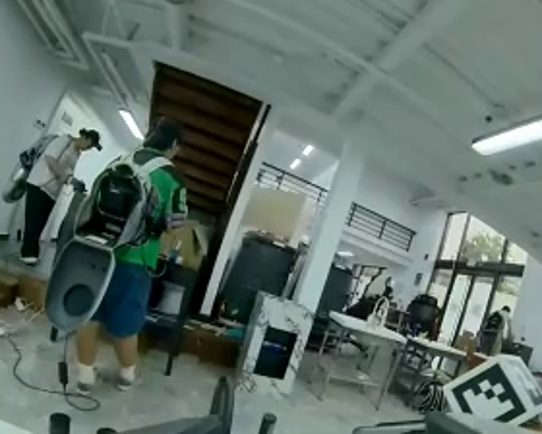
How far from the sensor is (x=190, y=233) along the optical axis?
2.612 metres

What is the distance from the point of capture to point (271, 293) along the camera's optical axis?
298.1 cm

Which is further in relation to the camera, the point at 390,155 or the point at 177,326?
the point at 390,155

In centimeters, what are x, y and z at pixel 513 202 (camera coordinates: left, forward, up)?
(-324.0, 319.2, 34.7)

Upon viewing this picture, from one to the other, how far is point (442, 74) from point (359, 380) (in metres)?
2.891

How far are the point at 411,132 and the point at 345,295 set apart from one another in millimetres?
1989

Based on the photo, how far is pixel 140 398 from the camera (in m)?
1.594

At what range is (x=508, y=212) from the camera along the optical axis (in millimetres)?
3456

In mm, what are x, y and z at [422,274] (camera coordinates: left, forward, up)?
(-2733, 4743, -968)

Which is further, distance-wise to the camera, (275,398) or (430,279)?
(430,279)

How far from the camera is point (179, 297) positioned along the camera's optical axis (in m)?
2.697

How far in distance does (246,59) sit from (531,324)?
6.631 meters

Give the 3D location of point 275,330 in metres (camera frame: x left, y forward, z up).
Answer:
(-0.022, 2.268, -0.917)

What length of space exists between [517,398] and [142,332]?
2.793 m

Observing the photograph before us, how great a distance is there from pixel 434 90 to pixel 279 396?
2985 mm

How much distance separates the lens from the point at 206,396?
74.05 inches

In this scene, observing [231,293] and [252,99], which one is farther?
[252,99]

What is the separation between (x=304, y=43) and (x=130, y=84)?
263.4 centimetres

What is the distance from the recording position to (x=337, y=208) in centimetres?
296.5

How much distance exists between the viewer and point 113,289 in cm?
147.1

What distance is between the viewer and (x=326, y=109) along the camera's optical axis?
9.954ft

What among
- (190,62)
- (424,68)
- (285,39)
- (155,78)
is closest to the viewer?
(424,68)

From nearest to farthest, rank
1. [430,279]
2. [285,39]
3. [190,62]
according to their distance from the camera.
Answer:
[285,39] → [190,62] → [430,279]
